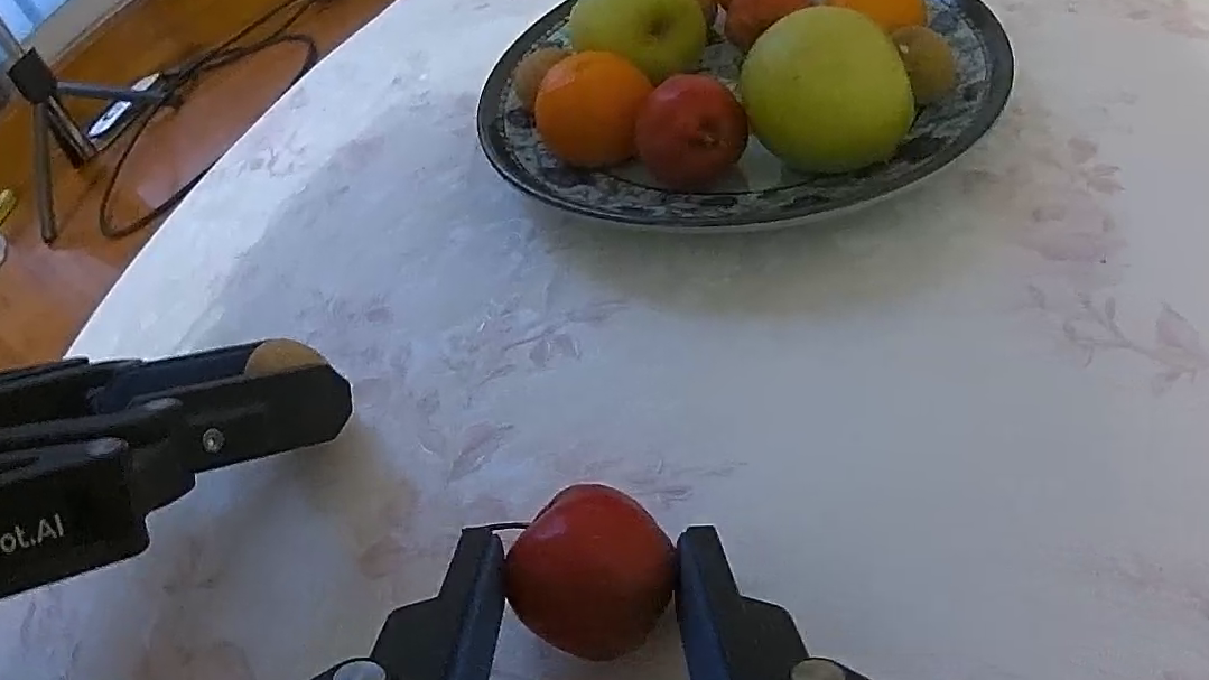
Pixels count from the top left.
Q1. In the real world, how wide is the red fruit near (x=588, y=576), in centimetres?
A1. That'd be about 2.7 cm.

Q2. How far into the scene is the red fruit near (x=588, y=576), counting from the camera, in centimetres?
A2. The depth is 10.8 cm.

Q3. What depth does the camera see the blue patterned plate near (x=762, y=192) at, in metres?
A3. 0.176 m.

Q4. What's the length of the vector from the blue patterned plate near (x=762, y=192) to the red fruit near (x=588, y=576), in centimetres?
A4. I get 11.5 cm.

